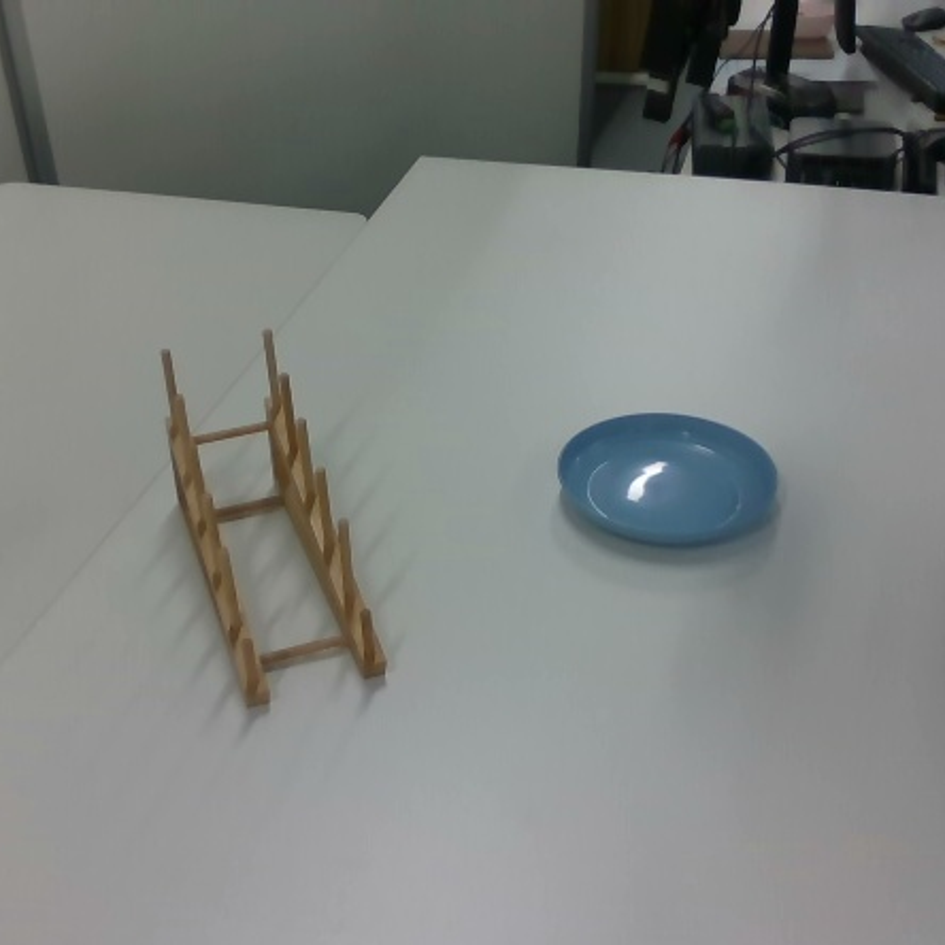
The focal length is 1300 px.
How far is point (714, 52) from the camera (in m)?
1.084
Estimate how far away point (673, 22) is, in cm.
97.5
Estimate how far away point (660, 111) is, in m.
1.032
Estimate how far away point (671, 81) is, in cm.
102.1
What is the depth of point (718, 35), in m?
1.071
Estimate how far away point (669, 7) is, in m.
0.972
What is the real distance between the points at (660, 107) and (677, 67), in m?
0.034
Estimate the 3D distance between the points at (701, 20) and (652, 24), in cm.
4.8
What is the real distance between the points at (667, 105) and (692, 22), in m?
0.063
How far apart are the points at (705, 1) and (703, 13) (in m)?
0.011
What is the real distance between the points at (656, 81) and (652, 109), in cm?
2.3
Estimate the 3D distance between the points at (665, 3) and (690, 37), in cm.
4.5
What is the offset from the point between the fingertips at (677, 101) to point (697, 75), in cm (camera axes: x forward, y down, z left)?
2.4, -2.9, -2.2
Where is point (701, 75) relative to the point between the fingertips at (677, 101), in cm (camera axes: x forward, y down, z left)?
2.2, -2.9, -2.6
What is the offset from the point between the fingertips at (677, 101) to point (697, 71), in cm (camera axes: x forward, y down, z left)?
2.2, -3.2, -2.2
